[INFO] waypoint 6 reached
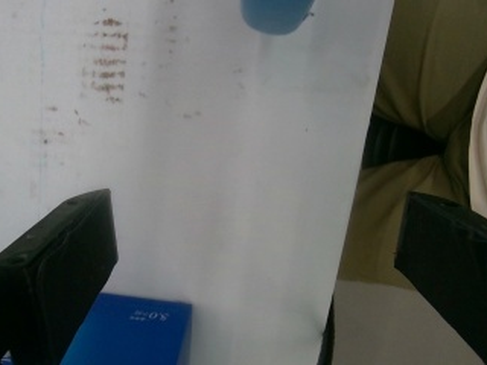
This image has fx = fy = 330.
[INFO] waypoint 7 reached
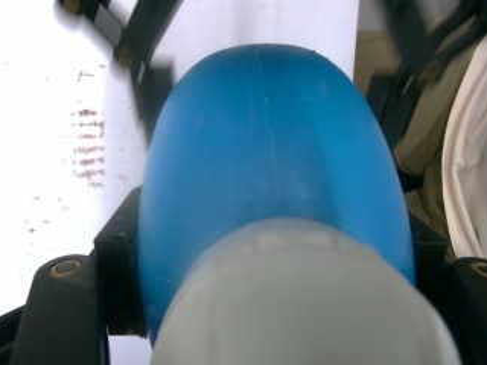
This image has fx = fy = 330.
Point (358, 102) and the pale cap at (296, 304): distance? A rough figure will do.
2 inches
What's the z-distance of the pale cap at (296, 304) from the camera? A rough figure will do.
2 inches
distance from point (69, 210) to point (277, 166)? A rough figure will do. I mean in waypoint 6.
9 inches
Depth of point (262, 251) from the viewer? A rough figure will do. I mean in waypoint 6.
13 inches
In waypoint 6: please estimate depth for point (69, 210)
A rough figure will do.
3 inches
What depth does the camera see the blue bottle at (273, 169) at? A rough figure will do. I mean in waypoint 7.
3 inches
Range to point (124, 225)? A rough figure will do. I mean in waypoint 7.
3 inches
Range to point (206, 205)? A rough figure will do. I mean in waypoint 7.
3 inches
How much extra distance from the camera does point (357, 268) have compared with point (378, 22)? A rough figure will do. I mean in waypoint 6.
6 inches
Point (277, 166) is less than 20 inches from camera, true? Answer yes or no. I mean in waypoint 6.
yes
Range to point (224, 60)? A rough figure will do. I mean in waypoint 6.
11 inches
